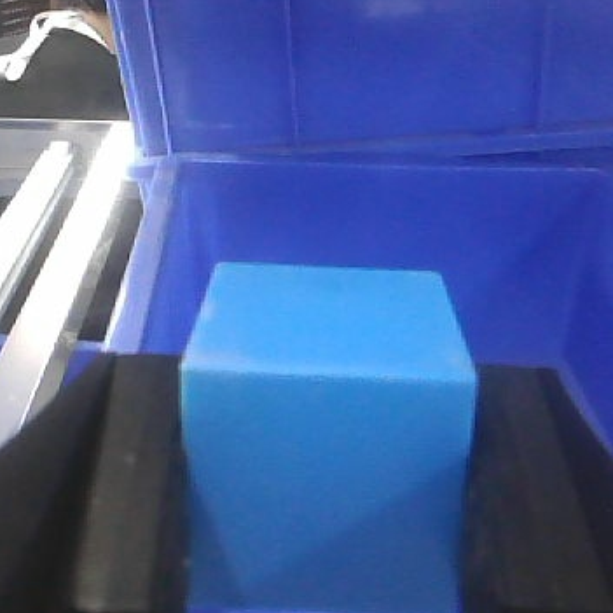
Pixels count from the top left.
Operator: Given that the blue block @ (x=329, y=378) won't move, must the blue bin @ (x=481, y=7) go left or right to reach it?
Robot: left
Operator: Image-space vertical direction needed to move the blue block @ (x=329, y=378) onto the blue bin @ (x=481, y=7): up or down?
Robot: up
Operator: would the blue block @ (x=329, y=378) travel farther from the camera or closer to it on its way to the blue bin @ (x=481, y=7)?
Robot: farther
